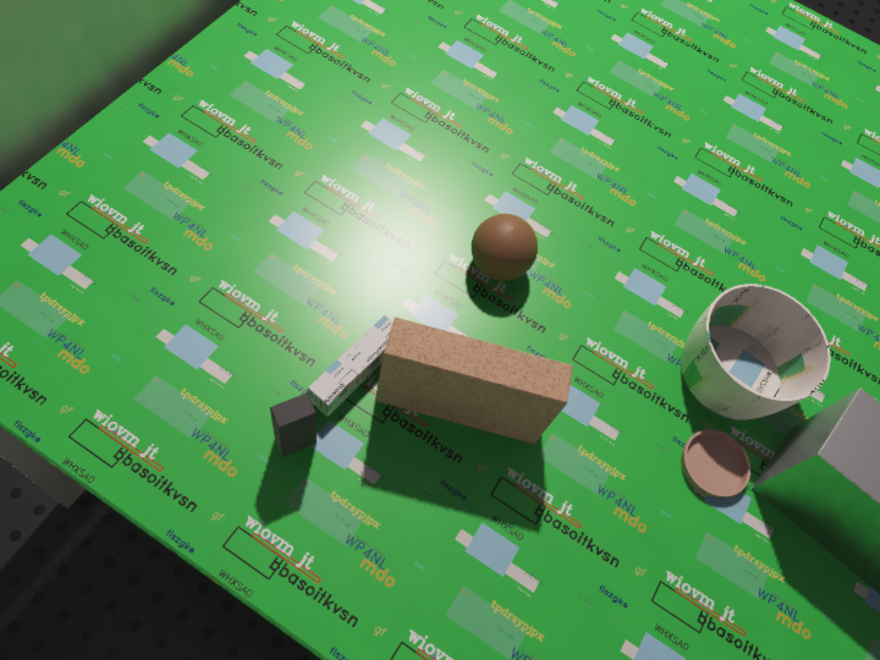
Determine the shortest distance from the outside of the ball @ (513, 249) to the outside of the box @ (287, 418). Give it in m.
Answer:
0.224m.
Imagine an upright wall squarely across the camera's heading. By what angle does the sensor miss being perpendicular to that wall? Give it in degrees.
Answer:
28 degrees.
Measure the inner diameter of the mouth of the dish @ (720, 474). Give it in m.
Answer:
0.060m.
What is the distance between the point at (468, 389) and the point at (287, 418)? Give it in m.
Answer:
0.148m.
